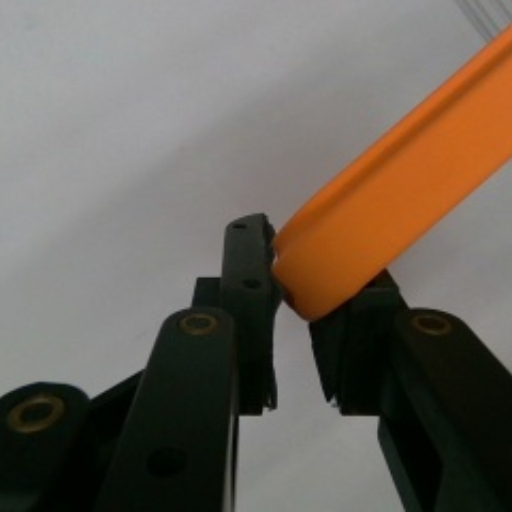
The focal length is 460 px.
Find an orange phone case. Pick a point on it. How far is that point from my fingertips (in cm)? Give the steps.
Where the fingertips would meet: pixel (301, 264), depth ≈ 11.2 cm
Orange phone case: pixel (400, 182), depth ≈ 8.7 cm
Ahead = object depth − fingertip depth = 8.7 − 11.2 = -2.5 cm
Right of the fingertips ≈ 1.7 cm
Down from the fingertips ≈ -1.6 cm
Total distance = √(ahead² + right² + down²) = √((-2.5)² + 1.7² + (-1.6)²) = 3.4 cm
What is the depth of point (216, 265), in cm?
22.4
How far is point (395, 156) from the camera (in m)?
0.088
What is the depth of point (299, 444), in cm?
22.0
